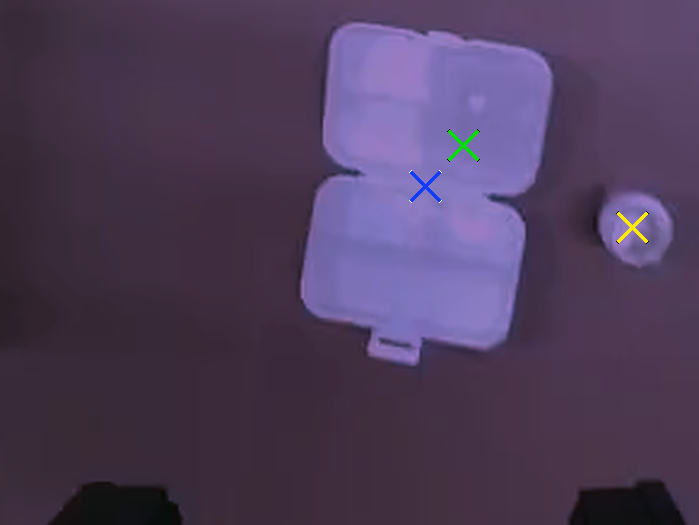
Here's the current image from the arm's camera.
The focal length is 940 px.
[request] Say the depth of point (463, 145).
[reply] 0.46 m
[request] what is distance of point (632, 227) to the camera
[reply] 0.42 m
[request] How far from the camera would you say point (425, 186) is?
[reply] 0.47 m
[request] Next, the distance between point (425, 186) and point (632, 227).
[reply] 0.11 m
